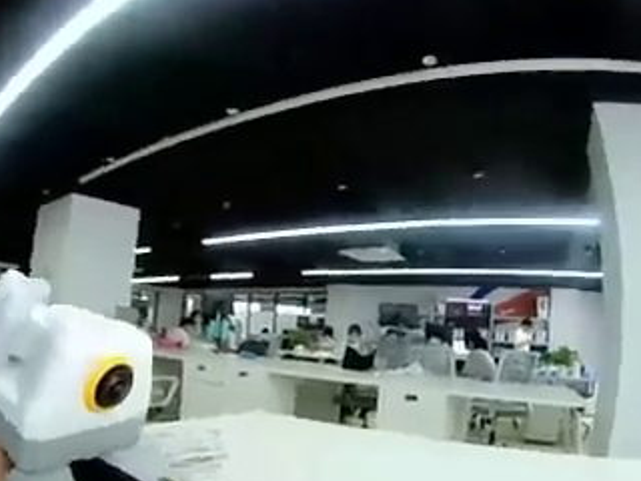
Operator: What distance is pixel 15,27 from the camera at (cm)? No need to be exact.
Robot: ~200 cm
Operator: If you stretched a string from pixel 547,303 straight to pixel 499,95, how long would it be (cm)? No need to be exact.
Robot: ~318 cm
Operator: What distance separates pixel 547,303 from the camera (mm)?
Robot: ~4962 mm
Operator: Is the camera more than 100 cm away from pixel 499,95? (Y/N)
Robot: Y
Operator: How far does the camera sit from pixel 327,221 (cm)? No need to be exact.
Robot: ~511 cm
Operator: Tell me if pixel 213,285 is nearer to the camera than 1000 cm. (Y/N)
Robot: Y
